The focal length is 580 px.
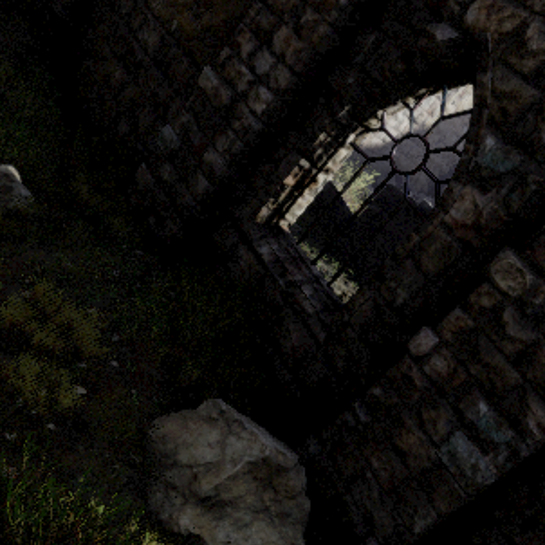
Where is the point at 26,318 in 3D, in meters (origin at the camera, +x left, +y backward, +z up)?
(2.19, -5.24, -0.43)

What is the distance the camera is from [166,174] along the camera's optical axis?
7954 millimetres

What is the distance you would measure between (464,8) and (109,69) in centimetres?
611

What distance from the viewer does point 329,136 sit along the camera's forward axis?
22.4ft

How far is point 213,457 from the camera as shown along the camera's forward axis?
486 centimetres

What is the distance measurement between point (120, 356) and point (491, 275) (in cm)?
356

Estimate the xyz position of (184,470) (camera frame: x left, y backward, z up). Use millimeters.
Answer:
(720, -4785, -1659)

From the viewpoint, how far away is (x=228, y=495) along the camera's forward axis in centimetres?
470

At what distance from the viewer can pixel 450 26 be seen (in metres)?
5.88

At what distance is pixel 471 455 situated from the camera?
186 inches

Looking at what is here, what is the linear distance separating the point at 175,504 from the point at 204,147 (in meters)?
4.55

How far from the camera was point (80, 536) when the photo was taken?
152 inches

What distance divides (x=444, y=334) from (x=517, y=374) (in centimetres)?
70

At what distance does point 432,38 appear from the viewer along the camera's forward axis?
5989 millimetres

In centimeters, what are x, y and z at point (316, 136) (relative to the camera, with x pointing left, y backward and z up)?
(-54, -686, 159)

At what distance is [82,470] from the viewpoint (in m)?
4.46
